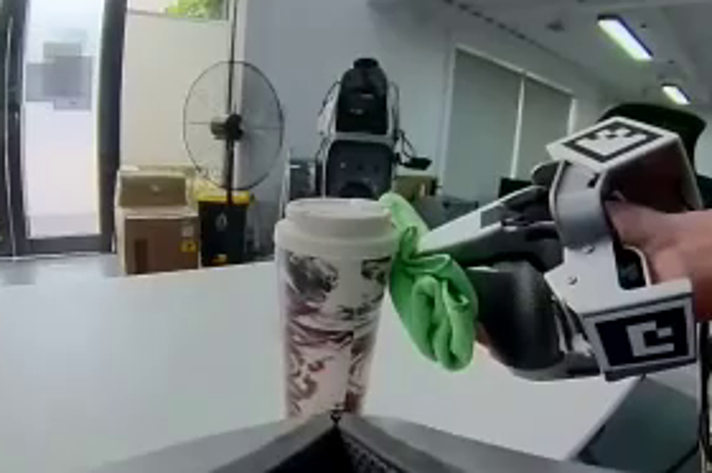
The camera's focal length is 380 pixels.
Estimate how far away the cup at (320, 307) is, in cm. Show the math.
Actual size ≈ 7.2 cm
Endpoints: (280, 307), (382, 307)
Size in pixels = 382 − 280 = 102 px
Distance from the camera = focal length × actual size ÷ size in pixels = 380 × 7.2 ÷ 102 = 26.8 cm
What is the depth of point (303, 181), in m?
2.739
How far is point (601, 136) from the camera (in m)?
0.224
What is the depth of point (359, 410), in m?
0.298
